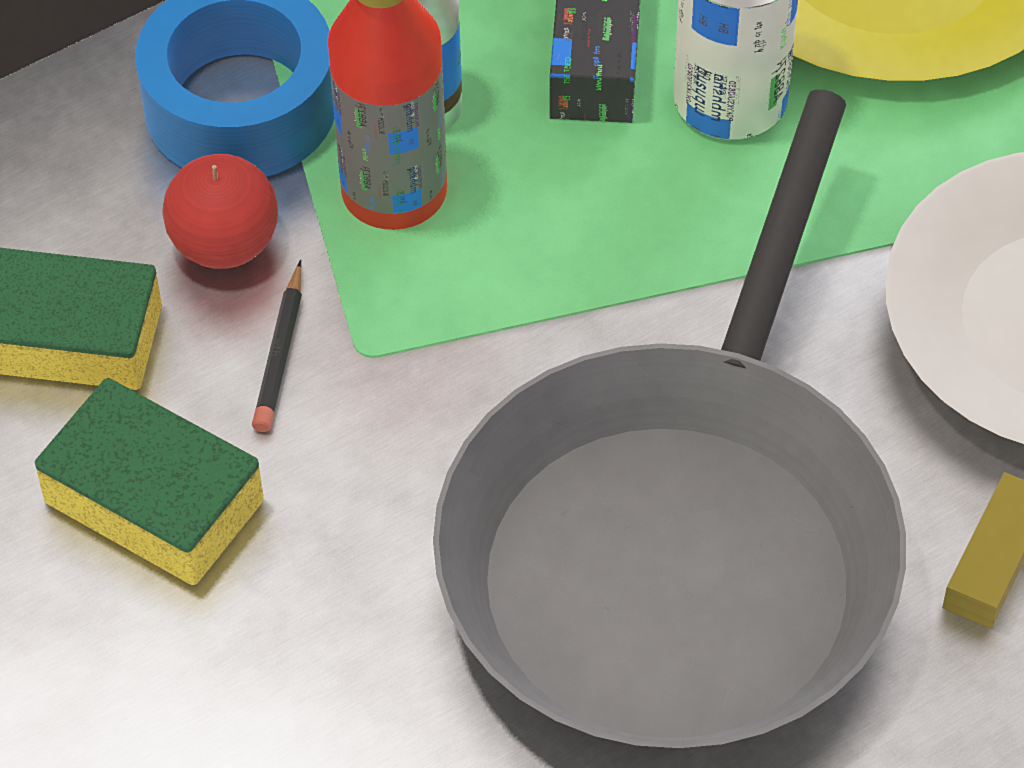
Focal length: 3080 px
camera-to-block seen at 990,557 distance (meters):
1.58
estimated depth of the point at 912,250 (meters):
1.69
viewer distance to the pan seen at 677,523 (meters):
1.61
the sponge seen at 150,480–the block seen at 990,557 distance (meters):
0.43
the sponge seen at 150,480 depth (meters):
1.59
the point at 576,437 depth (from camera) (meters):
1.64
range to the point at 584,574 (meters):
1.60
